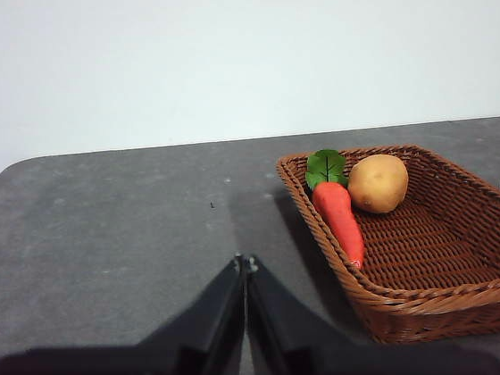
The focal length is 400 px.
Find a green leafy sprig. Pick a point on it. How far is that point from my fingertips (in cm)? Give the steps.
Where the fingertips would meet: at (244, 268), depth ≈ 13.3 cm
Green leafy sprig: at (327, 164), depth ≈ 48.4 cm
Ahead = object depth − fingertip depth = 48.4 − 13.3 = 35.1 cm
Right of the fingertips ≈ 9.8 cm
Down from the fingertips ≈ -5.3 cm
Straight-line distance = √(ahead² + right² + down²) = √(35.1² + 9.8² + (-5.3)²) = 36.8 cm
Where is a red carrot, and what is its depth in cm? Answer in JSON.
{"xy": [338, 222], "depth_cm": 39.3}
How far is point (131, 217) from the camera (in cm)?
51.3
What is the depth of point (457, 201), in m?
0.427
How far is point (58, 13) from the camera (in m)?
0.666
